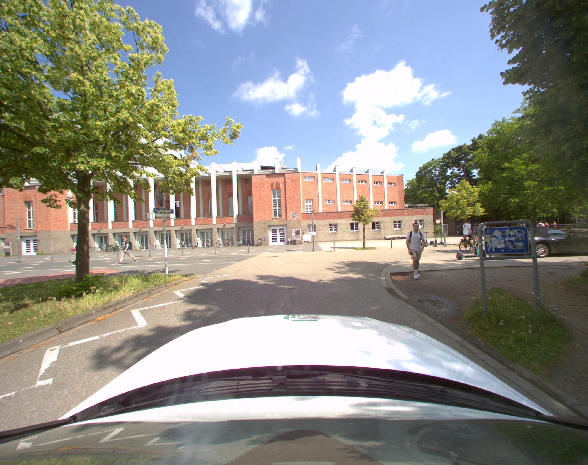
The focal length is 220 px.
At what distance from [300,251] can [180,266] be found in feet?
32.6

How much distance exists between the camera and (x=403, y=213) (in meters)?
30.1

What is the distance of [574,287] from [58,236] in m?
45.2

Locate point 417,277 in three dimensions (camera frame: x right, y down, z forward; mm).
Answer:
(3752, 1430, 6943)

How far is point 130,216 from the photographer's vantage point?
3022 cm

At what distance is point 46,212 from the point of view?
2859 centimetres

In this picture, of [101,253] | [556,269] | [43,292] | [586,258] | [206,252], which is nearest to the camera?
[586,258]

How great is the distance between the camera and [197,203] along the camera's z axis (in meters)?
32.6

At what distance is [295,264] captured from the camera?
1021cm

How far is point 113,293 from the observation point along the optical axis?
205 inches

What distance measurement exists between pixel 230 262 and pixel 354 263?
22.1 ft

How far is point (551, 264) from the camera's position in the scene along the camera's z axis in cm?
774

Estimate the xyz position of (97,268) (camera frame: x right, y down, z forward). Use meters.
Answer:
(-10.79, 1.98, 11.81)

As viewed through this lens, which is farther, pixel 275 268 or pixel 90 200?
pixel 275 268

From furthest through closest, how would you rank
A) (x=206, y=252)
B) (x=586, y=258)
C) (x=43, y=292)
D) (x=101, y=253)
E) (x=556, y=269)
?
(x=101, y=253) > (x=206, y=252) > (x=556, y=269) > (x=43, y=292) > (x=586, y=258)

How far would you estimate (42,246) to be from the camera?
2852cm

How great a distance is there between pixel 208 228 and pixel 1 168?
86.3ft

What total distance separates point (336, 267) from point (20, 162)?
940 cm

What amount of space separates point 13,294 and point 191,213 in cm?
3177

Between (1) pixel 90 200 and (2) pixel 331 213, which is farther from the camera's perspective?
(2) pixel 331 213

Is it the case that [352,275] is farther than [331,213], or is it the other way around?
[331,213]

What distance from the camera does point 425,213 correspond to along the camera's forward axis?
3001cm

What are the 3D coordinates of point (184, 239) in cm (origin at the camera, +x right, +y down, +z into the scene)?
(-1603, 115, 3094)
